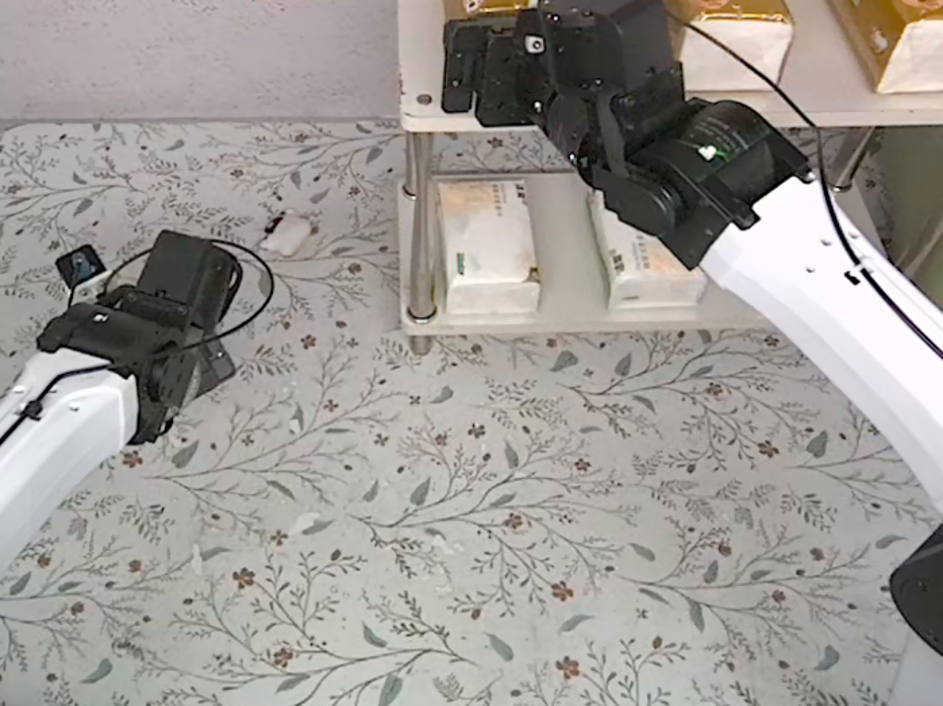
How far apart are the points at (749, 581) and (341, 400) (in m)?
0.41
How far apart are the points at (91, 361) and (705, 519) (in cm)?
59.9
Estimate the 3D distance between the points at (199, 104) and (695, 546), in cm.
76.4
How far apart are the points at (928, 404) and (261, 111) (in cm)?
92.2
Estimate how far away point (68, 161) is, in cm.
121.3
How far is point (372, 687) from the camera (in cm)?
82.9
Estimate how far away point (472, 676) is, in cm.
83.5
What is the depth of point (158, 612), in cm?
86.9
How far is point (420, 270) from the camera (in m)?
0.93
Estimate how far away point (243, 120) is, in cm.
125.6
